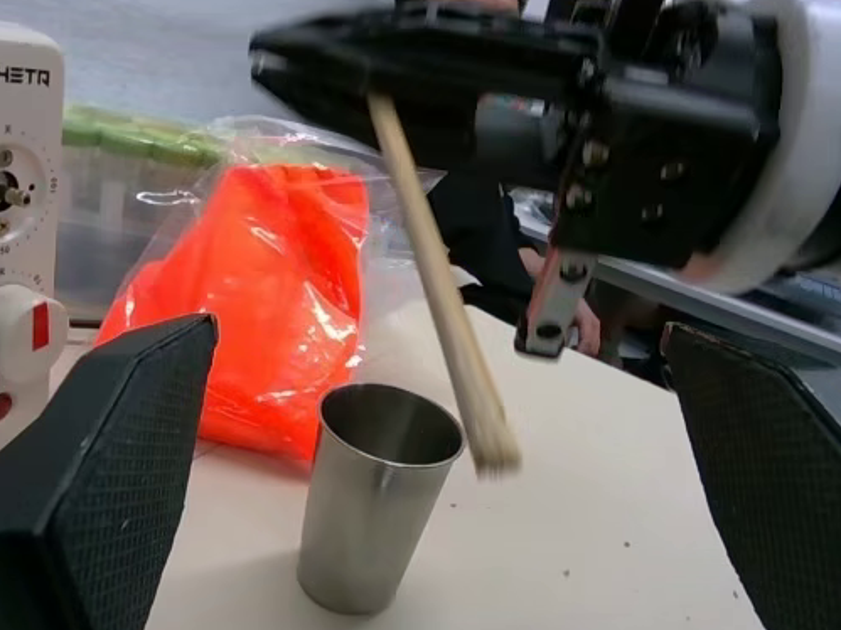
is the cup thinner than 4 centimeters across
[A] No
[B] Yes
-> [A]
What would the cup measure tip to tip?
[A] 3 centimeters
[B] 5 centimeters
[C] 1 centimeter
[D] 10 centimeters
-> [D]
Tell me: the cup or the wooden skewer, which is nearer the camera?
[A] the wooden skewer
[B] the cup
-> [A]
